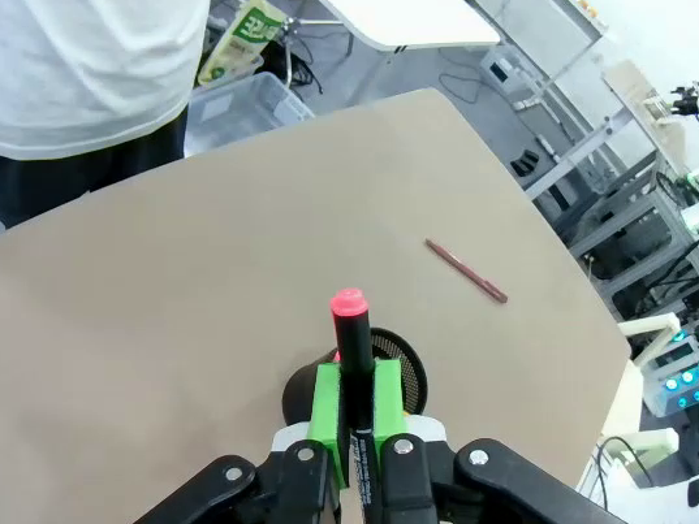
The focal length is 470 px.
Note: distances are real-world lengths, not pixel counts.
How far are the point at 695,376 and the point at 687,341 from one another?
1.020 ft

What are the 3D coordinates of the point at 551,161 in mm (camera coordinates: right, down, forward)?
(1399, -699, 3035)

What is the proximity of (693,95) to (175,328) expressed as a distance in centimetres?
244.1

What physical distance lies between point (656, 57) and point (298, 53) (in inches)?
110.90

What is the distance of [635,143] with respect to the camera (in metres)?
3.313

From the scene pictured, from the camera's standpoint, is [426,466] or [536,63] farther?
[536,63]

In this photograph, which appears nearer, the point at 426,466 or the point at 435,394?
the point at 426,466

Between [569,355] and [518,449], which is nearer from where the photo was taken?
[518,449]

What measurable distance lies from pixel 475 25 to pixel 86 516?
1.264 meters

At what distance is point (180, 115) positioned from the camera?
2.228ft

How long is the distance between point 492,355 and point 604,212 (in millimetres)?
2167

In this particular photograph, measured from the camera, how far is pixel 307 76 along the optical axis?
217.1cm

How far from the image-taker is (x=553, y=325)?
649 millimetres

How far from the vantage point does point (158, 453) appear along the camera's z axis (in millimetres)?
328

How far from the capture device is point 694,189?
2.183 meters

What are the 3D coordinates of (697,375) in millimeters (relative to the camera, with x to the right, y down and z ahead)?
(1972, 640, 2119)

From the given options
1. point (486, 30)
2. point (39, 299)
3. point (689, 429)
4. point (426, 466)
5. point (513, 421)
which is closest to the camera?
point (426, 466)

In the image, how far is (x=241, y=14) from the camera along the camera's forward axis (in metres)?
1.571

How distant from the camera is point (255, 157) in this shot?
1.693 ft

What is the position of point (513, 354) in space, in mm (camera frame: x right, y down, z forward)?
(211, 119, 578)

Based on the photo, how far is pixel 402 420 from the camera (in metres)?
0.119

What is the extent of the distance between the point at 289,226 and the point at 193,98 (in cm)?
127.6

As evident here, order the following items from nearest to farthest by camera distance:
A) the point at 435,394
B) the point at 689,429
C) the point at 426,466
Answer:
the point at 426,466, the point at 435,394, the point at 689,429
